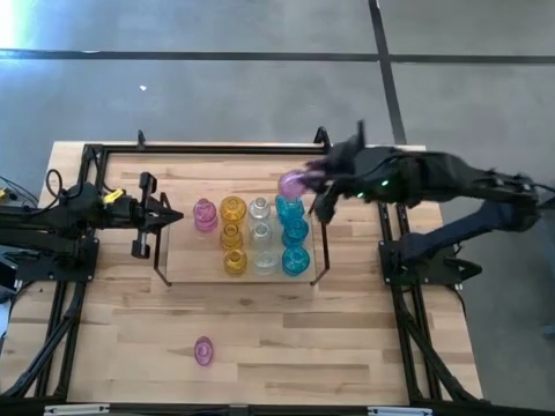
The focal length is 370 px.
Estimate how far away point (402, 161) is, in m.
0.532
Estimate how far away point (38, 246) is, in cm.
87.2
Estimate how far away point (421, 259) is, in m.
0.893
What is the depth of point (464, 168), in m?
0.578
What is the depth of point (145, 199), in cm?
79.3
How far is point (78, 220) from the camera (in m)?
0.762
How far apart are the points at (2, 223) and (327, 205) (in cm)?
63.5
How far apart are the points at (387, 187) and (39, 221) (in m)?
0.672
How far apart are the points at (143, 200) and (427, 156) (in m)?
0.541
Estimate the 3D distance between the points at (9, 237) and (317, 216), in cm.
67.2
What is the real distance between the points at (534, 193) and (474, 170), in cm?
12.7
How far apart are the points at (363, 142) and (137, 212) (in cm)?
47.6
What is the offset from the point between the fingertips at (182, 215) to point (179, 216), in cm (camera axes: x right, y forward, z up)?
-0.4, -0.5, -0.2
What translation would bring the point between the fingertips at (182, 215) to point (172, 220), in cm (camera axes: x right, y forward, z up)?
-1.9, -0.2, -1.0
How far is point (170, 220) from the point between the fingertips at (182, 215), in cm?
2.6
